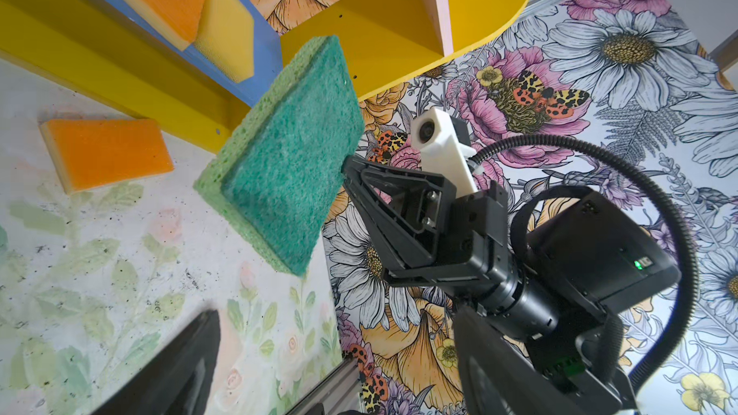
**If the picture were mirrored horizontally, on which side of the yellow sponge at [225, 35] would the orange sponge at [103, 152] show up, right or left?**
Right

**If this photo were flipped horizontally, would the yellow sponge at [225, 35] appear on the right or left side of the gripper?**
Right

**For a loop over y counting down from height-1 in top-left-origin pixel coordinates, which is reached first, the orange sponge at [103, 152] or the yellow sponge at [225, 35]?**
The orange sponge

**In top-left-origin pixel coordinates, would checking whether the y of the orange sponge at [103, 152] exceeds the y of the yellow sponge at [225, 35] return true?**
Yes

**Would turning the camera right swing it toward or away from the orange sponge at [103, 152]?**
Away from

